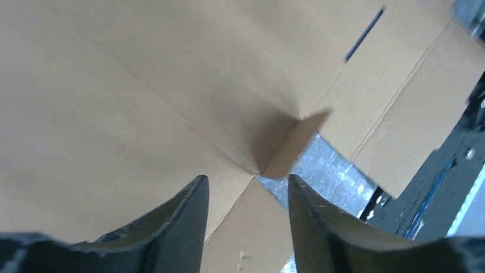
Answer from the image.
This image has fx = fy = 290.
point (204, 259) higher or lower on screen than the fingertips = lower
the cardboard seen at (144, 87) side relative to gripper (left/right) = left
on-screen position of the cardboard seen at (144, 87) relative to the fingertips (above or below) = above
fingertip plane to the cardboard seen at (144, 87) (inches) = 3
